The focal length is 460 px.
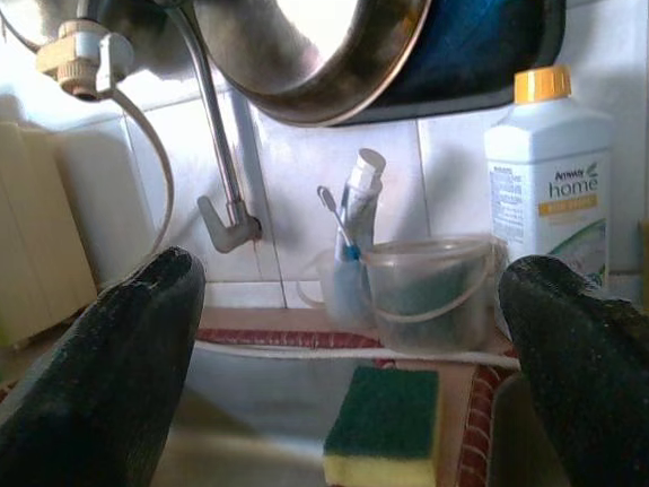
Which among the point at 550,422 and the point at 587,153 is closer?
the point at 550,422

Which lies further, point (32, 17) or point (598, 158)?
point (32, 17)

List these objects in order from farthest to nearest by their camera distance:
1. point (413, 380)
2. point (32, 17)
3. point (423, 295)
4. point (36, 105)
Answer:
point (36, 105), point (32, 17), point (423, 295), point (413, 380)

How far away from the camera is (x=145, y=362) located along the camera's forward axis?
69 mm

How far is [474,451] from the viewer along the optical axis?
0.291m

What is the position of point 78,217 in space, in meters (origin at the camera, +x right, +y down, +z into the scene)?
(-0.368, -0.039, 0.672)

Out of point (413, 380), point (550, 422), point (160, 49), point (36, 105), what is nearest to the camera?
point (550, 422)

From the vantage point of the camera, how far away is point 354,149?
48.3 cm

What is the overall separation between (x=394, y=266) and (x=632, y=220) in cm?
21.5

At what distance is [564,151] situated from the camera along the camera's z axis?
0.329m

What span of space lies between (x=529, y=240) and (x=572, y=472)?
300 mm

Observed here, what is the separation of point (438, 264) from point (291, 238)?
218 mm

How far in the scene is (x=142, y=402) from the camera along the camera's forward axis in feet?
0.225

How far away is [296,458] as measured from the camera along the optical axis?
1.655ft

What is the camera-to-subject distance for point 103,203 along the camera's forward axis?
64.8 cm

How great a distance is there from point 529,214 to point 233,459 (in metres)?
0.423

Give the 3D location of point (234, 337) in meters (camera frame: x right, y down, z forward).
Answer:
(-0.105, 0.108, 0.523)

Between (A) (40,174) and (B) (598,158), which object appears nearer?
(B) (598,158)

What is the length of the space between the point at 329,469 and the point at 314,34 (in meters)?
0.329

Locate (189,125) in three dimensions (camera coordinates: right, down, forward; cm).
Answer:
(-16.6, -14.4, 55.6)

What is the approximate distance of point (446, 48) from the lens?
0.376m

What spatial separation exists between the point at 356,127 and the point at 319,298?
20.5cm

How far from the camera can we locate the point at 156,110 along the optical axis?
1.870 ft
